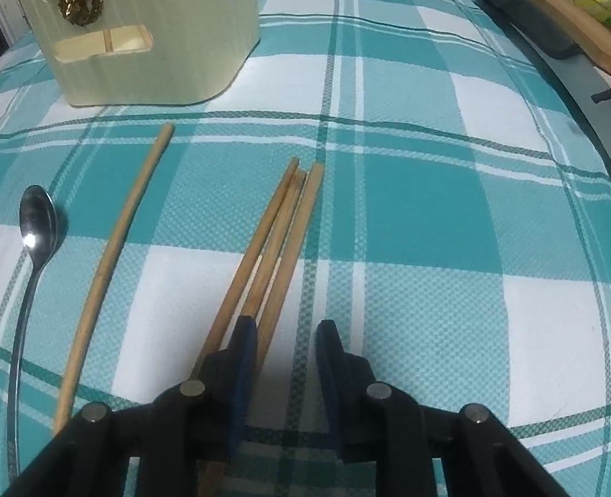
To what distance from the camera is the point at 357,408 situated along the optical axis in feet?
0.240

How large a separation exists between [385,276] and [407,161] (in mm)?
73

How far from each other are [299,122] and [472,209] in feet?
0.372

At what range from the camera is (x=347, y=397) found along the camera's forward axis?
0.249 feet

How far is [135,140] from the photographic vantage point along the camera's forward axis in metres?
0.182

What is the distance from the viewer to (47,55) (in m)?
0.155

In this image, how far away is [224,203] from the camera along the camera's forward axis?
0.159 meters

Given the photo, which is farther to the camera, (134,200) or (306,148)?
(306,148)

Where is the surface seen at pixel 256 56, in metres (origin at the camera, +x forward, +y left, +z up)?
(0.227, 0.037, 0.154)

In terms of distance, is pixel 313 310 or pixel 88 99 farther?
pixel 88 99

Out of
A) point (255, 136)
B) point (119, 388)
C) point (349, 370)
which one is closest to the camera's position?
point (349, 370)

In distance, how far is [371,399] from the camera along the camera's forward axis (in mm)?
73

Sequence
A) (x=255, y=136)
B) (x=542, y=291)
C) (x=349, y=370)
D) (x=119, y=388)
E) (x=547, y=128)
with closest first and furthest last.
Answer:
(x=349, y=370) → (x=119, y=388) → (x=542, y=291) → (x=255, y=136) → (x=547, y=128)

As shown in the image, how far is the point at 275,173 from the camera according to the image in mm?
169

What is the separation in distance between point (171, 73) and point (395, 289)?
0.597 ft

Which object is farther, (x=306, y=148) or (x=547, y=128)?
(x=547, y=128)

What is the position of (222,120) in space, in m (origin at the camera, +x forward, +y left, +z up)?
(0.189, 0.052, 0.081)

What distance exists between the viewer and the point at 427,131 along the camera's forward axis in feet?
0.617

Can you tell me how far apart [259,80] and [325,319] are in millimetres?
173

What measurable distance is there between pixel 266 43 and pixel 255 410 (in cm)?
26.8

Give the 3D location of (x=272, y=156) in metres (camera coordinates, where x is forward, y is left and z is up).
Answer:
(0.175, 0.018, 0.051)

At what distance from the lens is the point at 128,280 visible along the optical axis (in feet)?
0.455

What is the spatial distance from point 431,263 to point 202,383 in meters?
0.115
